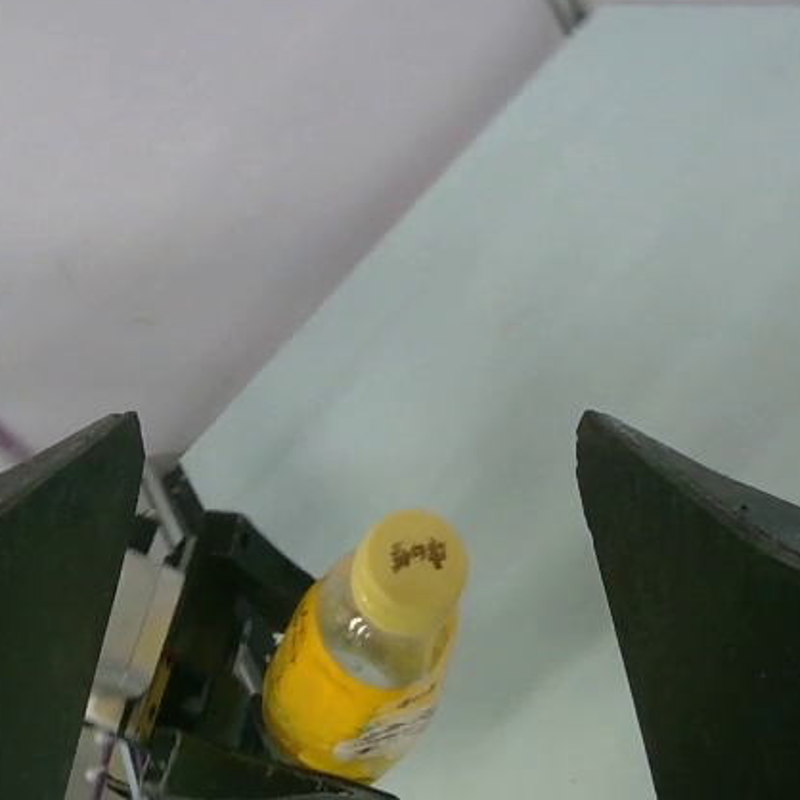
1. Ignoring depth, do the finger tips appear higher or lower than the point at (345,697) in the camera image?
The finger tips are higher in the camera image.
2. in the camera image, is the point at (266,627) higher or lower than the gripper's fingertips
In the camera image, the point at (266,627) appears lower than the gripper's fingertips.
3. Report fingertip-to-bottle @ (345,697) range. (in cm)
Close to 12.6 cm.
